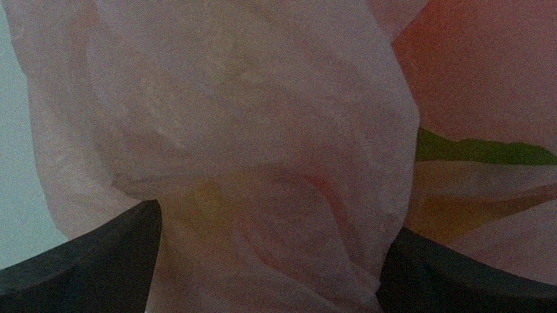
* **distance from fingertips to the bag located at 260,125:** 5.9 cm
